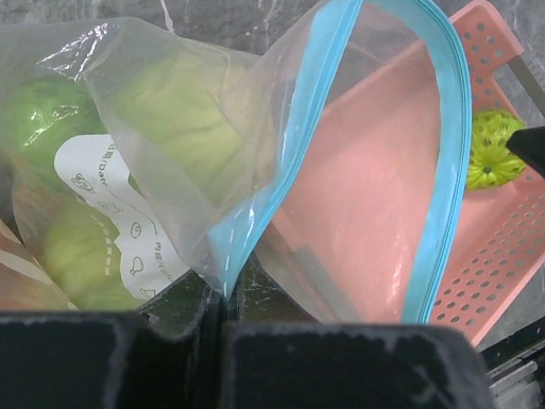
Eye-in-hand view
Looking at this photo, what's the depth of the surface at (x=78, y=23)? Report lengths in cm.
32.4 centimeters
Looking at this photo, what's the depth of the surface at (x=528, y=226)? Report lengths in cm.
40.0 centimeters
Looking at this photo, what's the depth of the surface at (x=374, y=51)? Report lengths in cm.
41.3 centimeters
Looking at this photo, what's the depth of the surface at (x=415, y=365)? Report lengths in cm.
3.3 centimeters
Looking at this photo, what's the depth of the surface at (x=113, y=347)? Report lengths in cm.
3.3 centimeters
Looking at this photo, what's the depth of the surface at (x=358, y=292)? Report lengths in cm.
37.8 centimeters
